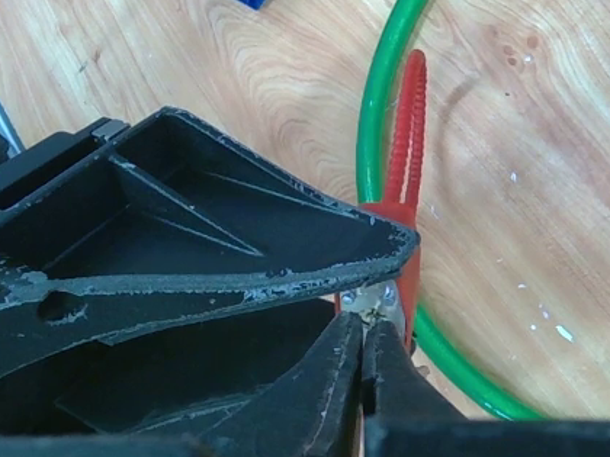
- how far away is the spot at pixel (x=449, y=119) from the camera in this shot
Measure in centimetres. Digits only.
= 28.0
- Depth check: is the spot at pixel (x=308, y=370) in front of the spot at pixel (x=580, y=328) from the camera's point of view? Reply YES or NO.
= YES
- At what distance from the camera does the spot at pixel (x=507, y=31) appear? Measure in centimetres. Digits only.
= 26.7
